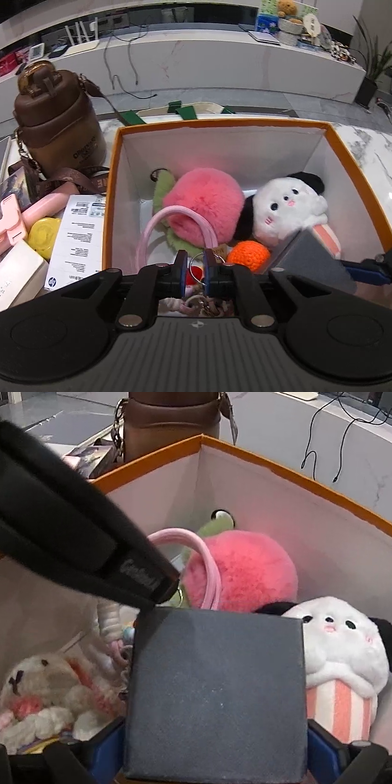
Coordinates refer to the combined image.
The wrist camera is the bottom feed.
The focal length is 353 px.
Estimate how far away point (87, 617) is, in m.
0.252
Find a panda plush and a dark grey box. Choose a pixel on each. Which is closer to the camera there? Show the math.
Panda plush: at (342, 649), depth ≈ 19.3 cm
Dark grey box: at (216, 700), depth ≈ 12.4 cm
Depths: 12.4 < 19.3
Closer to the camera: dark grey box
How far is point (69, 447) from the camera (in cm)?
42.1
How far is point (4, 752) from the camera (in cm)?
7.8
